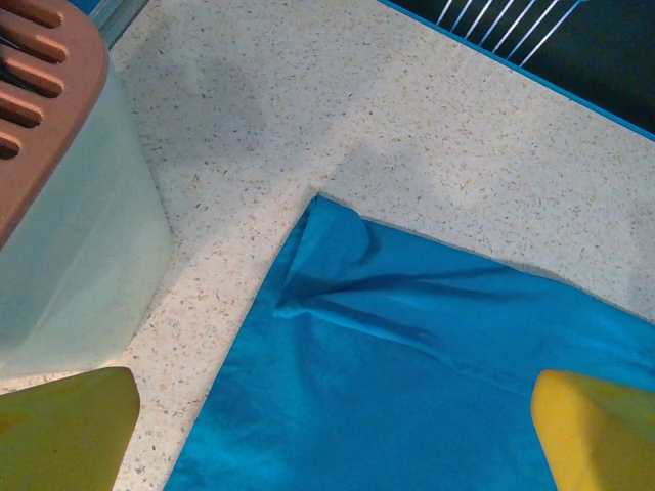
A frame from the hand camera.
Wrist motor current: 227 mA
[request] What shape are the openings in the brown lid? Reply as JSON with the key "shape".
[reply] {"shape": "elongated slots with rounded ends"}
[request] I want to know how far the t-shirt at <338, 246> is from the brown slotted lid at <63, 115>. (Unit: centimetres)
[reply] 23 centimetres
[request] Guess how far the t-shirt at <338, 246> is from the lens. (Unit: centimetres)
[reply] 33 centimetres
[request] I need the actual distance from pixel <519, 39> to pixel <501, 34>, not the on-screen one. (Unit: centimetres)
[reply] 2 centimetres
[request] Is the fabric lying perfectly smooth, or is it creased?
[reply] It is creased, with wrinkles and a bit folded over near its top corner.
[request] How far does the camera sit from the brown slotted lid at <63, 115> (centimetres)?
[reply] 12 centimetres
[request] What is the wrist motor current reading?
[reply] 227 mA
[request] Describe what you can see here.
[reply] A piece of blue fabric lies on a pale speckled surface between two yellow gripper fingers. To the left is a pale container with a brown slotted top. At the upper right is a dark area with a blue edge and some thin pale bars.
